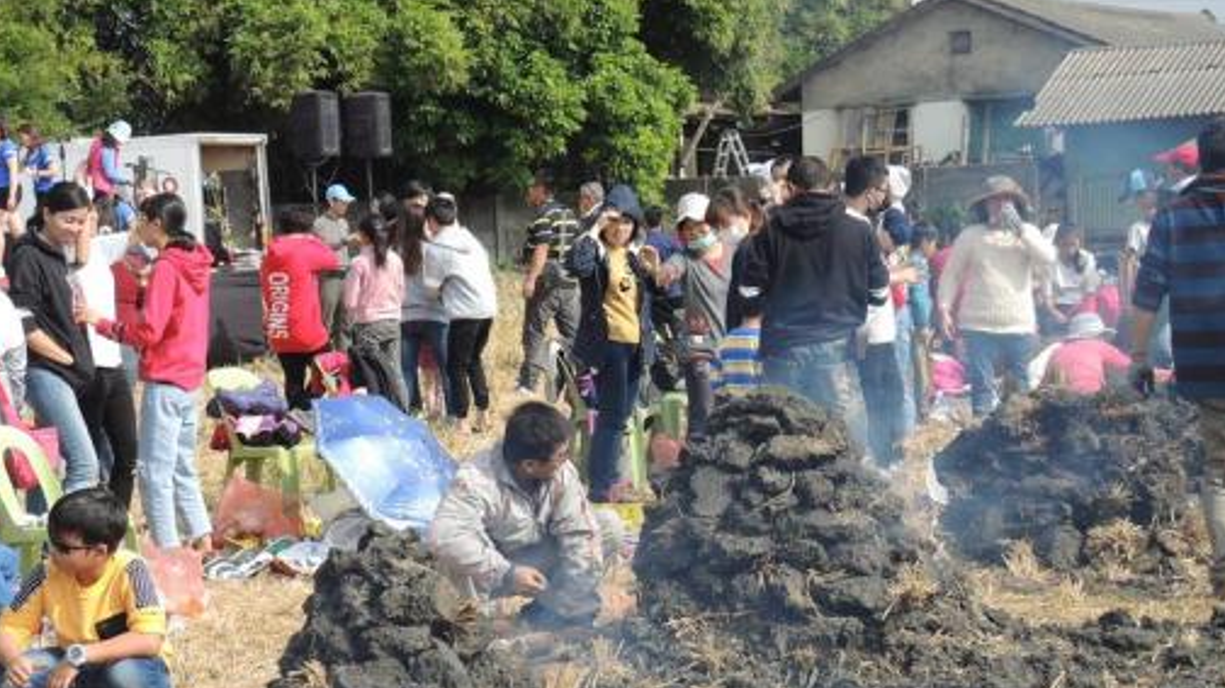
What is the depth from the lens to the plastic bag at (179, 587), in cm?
775.0
